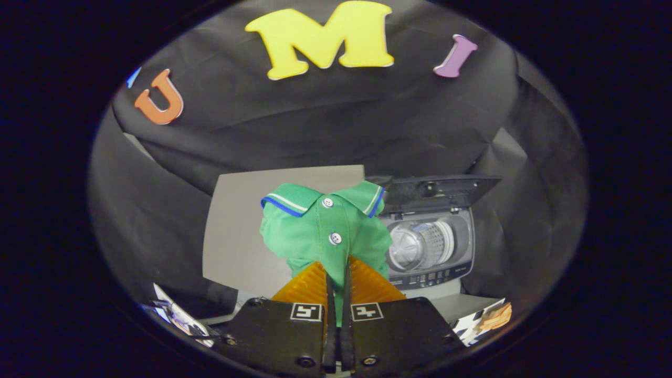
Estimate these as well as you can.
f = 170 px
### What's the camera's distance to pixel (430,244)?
I'd estimate 20.7 inches.

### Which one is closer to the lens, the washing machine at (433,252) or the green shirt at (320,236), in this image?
The green shirt is closest.

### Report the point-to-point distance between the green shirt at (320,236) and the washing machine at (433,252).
roughly 22.5 inches

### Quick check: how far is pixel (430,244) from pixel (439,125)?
Approximately 23.2 inches.

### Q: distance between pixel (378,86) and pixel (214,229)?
Approximately 25.2 inches.

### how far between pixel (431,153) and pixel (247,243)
Best guess: 37.4 inches.

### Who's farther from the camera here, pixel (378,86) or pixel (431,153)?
Pixel (431,153) lies farther out.

